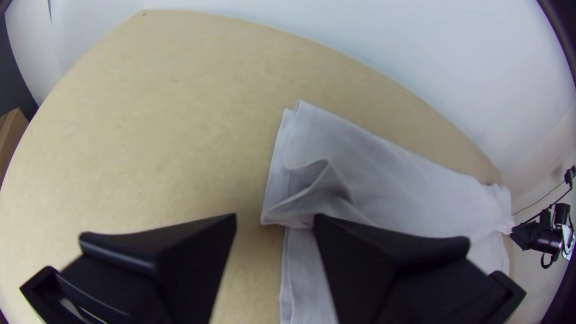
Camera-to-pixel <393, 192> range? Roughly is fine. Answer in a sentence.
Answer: Its depth is about 190 millimeters.
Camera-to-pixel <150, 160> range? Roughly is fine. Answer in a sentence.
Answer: Its depth is about 144 millimeters.
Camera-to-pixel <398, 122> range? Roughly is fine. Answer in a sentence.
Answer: Its depth is about 266 millimeters.
